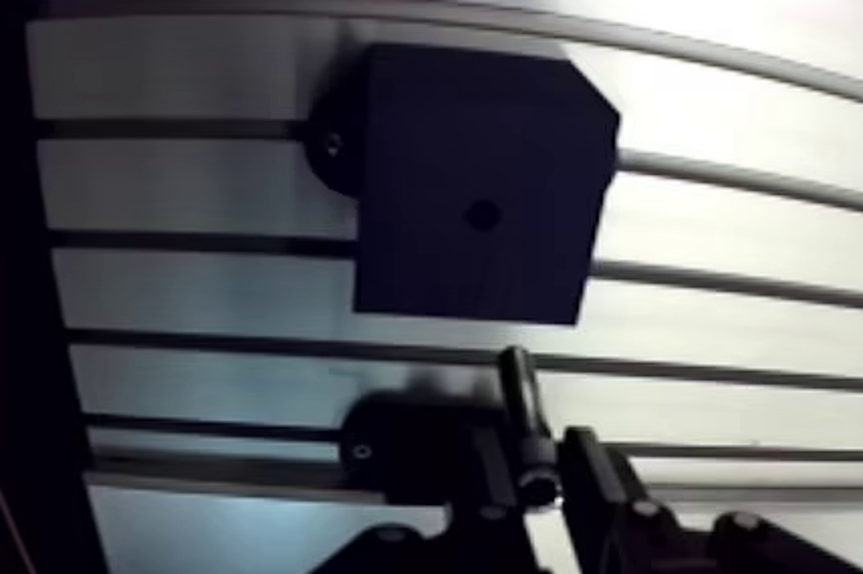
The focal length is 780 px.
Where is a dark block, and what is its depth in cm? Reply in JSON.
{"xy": [488, 123], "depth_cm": 21.1}
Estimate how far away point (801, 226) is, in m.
0.303
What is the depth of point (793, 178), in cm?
29.3
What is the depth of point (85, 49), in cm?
25.6
